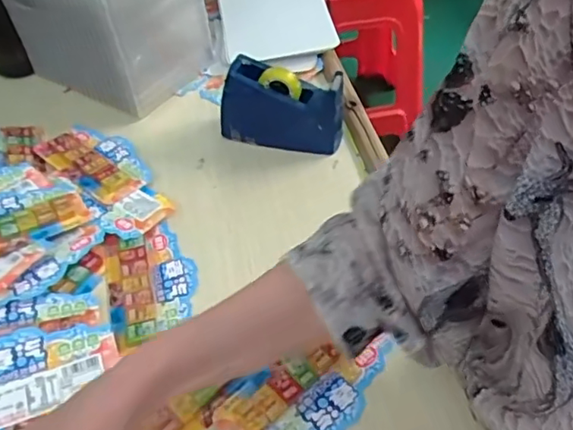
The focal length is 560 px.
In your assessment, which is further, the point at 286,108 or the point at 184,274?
the point at 286,108

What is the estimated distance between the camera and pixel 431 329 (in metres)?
0.386

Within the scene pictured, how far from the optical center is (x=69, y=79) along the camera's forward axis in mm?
722

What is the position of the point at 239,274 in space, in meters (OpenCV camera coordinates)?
(-0.044, 0.056, 0.543)

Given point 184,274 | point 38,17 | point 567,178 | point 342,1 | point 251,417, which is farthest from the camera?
point 342,1

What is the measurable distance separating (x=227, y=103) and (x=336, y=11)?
27.03 inches

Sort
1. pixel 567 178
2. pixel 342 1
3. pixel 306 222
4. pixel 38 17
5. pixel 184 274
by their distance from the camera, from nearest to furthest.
1. pixel 567 178
2. pixel 184 274
3. pixel 306 222
4. pixel 38 17
5. pixel 342 1

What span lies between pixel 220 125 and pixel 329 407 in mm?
346

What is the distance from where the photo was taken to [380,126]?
148.0cm

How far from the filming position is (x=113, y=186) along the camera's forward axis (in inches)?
23.58

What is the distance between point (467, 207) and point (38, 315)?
37.5 centimetres

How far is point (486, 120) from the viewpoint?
27.7cm

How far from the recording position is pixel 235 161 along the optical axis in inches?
25.18

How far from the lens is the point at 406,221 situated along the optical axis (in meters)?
0.355

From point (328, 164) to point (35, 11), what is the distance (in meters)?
0.387

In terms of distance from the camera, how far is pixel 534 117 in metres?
0.266

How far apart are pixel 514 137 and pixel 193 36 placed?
53.0cm

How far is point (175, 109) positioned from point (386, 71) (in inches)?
44.14

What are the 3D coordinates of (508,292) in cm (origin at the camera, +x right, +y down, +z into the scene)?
(13.6, 4.7, 34.6)

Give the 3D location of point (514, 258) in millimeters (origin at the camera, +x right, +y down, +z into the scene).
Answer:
(128, 24, 316)

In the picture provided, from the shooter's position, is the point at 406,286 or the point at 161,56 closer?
the point at 406,286

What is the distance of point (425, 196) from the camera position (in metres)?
0.333

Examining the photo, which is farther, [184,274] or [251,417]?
[184,274]
